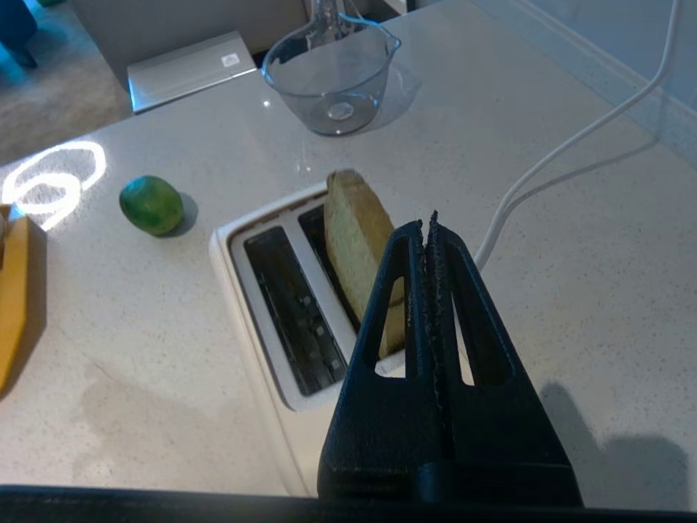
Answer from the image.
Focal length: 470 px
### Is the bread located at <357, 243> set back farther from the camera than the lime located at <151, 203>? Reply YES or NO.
NO

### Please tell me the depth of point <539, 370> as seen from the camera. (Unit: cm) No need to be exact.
Its depth is about 40 centimeters.

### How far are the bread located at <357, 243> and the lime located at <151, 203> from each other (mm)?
roughly 375 millimeters

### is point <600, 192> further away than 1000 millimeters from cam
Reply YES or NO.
NO

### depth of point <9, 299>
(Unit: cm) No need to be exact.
53 centimeters from the camera.

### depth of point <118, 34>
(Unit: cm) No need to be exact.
193 centimeters.

